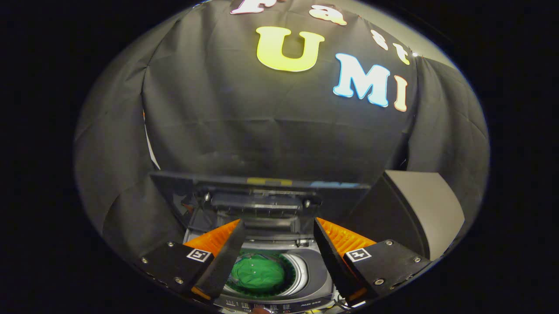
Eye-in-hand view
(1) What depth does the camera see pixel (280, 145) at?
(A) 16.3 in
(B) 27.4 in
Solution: (B)
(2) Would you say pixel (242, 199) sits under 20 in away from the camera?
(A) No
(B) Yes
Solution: (B)
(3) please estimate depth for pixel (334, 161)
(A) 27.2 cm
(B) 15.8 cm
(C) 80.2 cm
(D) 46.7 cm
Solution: (C)
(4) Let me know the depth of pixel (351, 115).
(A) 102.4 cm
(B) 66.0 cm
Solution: (B)
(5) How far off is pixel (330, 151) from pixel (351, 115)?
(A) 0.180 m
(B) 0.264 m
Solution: (B)
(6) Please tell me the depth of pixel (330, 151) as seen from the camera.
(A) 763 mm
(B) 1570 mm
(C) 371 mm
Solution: (A)
